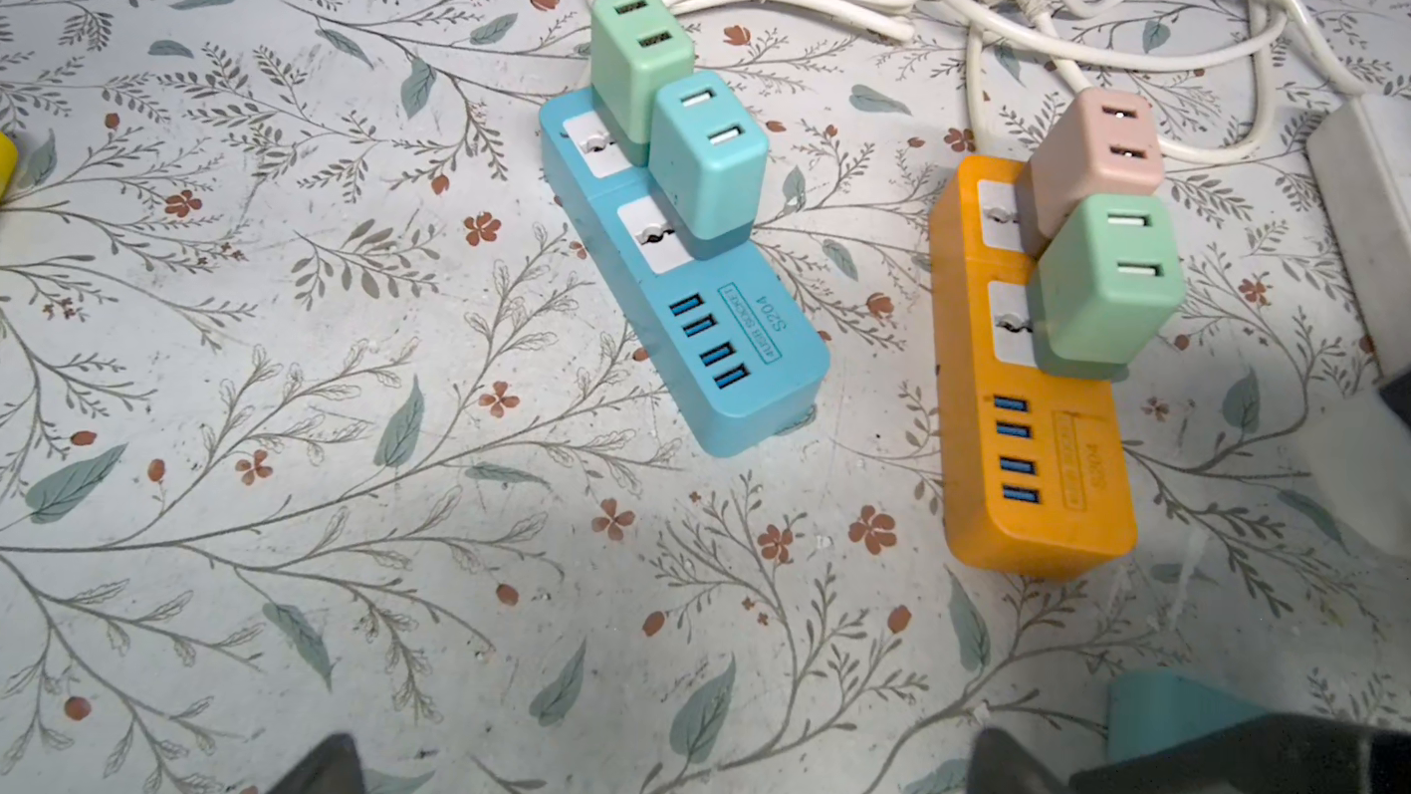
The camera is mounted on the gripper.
Looking at the picture, what's the actual width of the teal plug at (x=705, y=132) in inches? Reply in plain English.
=> Around 1.7 in across.
Q: distance between the orange power strip at (x=1037, y=514) and the green block at (x=638, y=41) in inches? Reply in plain English.
=> That's roughly 7.9 in.
Tell me the distance between the camera and the teal plug at (x=705, y=132). Measure in inches. Reply in plain English.
=> It's roughly 8.7 in from the lens.
The orange power strip at (x=1037, y=514) — depth in inches? Reply in plain English.
=> About 8.5 in.
